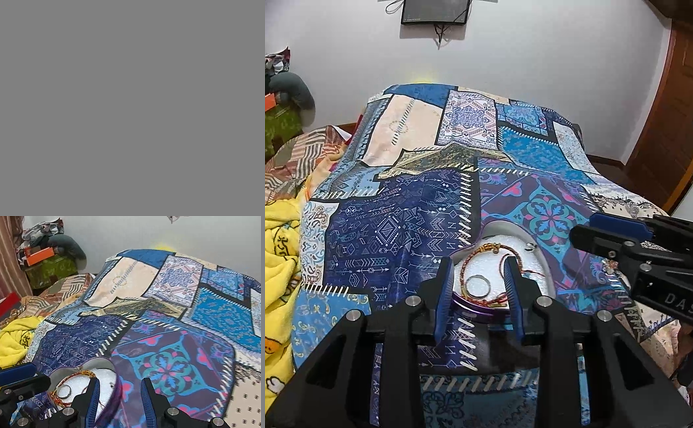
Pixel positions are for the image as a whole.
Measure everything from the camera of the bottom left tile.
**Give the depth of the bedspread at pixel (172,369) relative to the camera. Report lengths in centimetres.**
20.5

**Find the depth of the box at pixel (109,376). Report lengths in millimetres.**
184

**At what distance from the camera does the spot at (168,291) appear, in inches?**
20.0

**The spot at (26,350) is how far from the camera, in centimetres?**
38.5

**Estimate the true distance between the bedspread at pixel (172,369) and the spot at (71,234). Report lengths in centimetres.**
180.5

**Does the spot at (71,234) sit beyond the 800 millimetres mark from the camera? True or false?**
true

